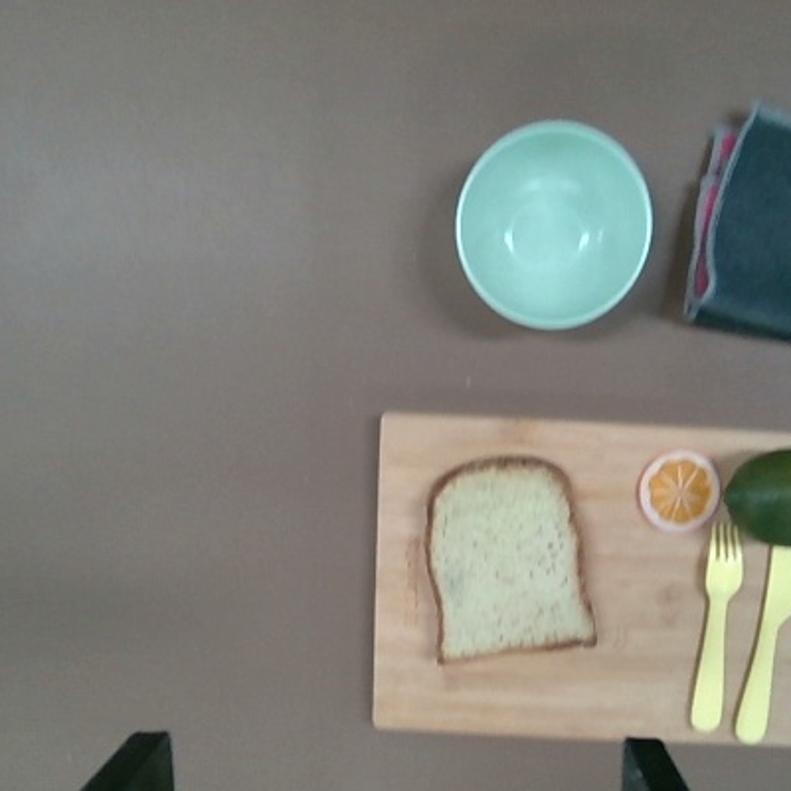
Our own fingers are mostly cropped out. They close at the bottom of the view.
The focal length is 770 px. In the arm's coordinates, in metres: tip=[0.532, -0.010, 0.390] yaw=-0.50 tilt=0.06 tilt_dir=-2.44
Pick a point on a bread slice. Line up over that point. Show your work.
Bread slice: at (501, 538)
Spot straight below the gripper: (446, 469)
Offset right in the picture ≈ 0.038 m
Offset up in the picture ≈ -0.051 m
Picture right, in the arm's axes = (cos(yaw), sin(yaw)) = (cos(-0.50), sin(-0.50)) = (0.878, -0.479)
Picture up, in the arm's axes = (-sin(yaw), cos(yaw)) = (0.479, 0.878)
Move = offset right × picture right + offset up × picture up = 0.038 × (0.878, -0.479) + (-0.051) × (0.479, 0.878) = (0.009, -0.063) m
New position = tip + move = (0.532, -0.010) + (0.009, -0.063) = (0.541, -0.073) m
Distance to move = √(0.009² + (-0.063)²) = 0.064 m
Already lined up (within 0.02 m)? 0.064 ≥ 0.02, so no
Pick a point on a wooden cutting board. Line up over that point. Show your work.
Wooden cutting board: at (623, 687)
Spot straight below the gripper: (446, 469)
Offset right in the picture ≈ 0.130 m
Offset up in the picture ≈ -0.166 m
Picture right, in the arm's axes = (cos(yaw), sin(yaw)) = (cos(-0.50), sin(-0.50)) = (0.878, -0.479)
Picture up, in the arm's axes = (-sin(yaw), cos(yaw)) = (0.479, 0.878)
Move = offset right × picture right + offset up × picture up = 0.130 × (0.878, -0.479) + (-0.166) × (0.479, 0.878) = (0.035, -0.208) m
New position = tip + move = (0.532, -0.010) + (0.035, -0.208) = (0.567, -0.218) m
Distance to move = √(0.035² + (-0.208)²) = 0.211 m
Already lined up (within 0.02 m)? 0.211 ≥ 0.02, so no
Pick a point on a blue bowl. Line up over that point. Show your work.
Blue bowl: at (554, 216)
Spot straight below the gripper: (446, 469)
Offset right in the picture ≈ 0.074 m
Offset up in the picture ≈ 0.169 m
Picture right, in the arm's axes = (cos(yaw), sin(yaw)) = (cos(-0.50), sin(-0.50)) = (0.878, -0.479)
Picture up, in the arm's axes = (-sin(yaw), cos(yaw)) = (0.479, 0.878)
Move = offset right × picture right + offset up × picture up = 0.074 × (0.878, -0.479) + 0.169 × (0.479, 0.878) = (0.146, 0.113) m
New position = tip + move = (0.532, -0.010) + (0.146, 0.113) = (0.678, 0.103) m
Distance to move = √(0.146² + 0.113²) = 0.185 m
Already lined up (within 0.02 m)? 0.185 ≥ 0.02, so no
